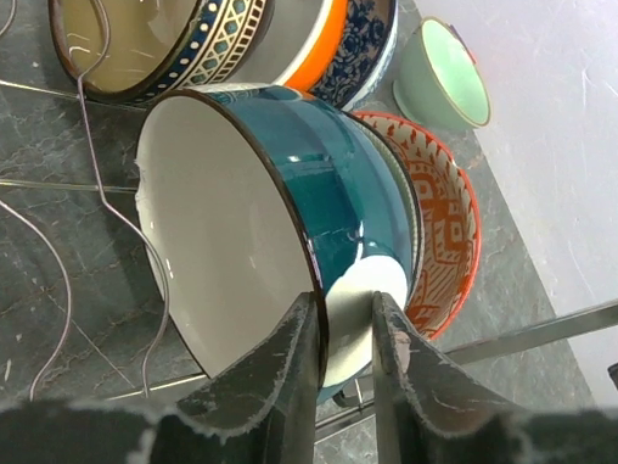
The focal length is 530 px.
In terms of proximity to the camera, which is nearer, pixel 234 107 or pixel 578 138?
pixel 234 107

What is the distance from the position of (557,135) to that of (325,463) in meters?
0.511

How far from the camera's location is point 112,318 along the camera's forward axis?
247 millimetres

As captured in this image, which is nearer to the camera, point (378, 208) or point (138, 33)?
point (378, 208)

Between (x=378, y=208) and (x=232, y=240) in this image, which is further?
(x=232, y=240)

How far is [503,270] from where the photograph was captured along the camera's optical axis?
0.568 m

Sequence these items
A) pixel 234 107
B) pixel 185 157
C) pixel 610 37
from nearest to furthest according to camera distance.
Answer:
pixel 234 107 → pixel 185 157 → pixel 610 37

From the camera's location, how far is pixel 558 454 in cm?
3.1

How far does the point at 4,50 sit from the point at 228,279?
6.26 inches

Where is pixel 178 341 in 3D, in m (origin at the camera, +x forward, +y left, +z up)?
(0.266, 0.064, -0.055)

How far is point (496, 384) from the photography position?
18.53 inches

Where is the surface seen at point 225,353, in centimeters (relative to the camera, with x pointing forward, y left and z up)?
(21.3, 3.3, -4.9)

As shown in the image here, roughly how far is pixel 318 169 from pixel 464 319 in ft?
1.214

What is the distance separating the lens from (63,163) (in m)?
0.259

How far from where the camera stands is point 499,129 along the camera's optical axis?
67.0 centimetres

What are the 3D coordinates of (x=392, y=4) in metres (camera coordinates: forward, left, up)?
(0.249, -0.040, 0.108)

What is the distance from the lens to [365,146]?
15.9cm

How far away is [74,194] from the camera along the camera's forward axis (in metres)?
0.257

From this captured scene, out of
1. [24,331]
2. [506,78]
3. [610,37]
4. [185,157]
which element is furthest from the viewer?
[506,78]

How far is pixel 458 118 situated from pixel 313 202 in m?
0.395

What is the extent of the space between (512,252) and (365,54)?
426mm

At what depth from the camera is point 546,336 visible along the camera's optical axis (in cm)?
25.1

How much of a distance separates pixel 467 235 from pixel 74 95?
8.13 inches
